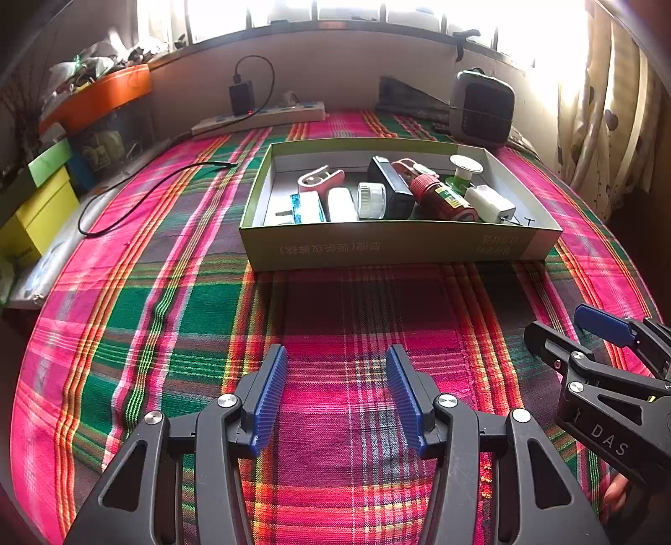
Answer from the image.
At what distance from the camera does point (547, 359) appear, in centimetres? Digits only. 10.1
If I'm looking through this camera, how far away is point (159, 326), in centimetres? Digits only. 13.8
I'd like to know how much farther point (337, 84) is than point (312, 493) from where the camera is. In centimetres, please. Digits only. 34.5
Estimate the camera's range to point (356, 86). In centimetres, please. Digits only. 43.3
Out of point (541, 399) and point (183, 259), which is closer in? point (541, 399)
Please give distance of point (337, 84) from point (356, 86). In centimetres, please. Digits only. 4.0
